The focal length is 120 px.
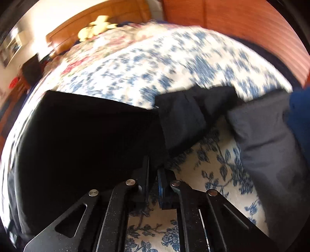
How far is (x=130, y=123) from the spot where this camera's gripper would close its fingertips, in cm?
4.9

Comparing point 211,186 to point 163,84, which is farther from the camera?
point 163,84

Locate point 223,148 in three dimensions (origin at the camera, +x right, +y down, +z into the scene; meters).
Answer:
(0.093, 0.026, 0.133)

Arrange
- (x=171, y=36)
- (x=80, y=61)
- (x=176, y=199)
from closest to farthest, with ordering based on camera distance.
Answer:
(x=176, y=199), (x=171, y=36), (x=80, y=61)

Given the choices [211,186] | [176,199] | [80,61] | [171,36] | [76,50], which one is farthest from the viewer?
[76,50]

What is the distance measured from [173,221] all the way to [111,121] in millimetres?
133

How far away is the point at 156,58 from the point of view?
297 mm

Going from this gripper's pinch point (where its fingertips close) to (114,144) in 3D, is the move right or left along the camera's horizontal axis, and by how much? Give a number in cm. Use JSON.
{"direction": "left", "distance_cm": 4.1}

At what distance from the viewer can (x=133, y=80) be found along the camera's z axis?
0.845 ft

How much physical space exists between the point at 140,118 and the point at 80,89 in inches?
11.72

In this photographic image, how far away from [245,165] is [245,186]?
2.9 cm

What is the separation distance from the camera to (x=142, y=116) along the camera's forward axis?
144 mm

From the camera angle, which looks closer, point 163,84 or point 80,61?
point 163,84

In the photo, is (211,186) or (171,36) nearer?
(211,186)

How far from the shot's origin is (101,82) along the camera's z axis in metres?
0.300

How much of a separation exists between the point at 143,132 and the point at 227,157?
0.111m

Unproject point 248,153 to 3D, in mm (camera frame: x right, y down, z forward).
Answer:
(100, 25, 91)

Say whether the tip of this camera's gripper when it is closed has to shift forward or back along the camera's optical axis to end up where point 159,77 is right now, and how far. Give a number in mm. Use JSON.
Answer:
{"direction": "forward", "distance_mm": 110}

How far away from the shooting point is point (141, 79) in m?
0.253

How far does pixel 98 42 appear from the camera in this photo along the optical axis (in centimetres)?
82.3

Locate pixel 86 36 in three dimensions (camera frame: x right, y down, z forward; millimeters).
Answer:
(-721, -1020, 867)

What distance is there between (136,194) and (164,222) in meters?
0.076

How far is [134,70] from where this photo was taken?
0.935 feet

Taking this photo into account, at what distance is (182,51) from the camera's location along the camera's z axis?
28.0cm

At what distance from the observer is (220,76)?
0.648 ft

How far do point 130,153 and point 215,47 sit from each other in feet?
1.115

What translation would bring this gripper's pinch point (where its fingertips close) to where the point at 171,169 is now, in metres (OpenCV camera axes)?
(0.024, 0.013, 0.009)
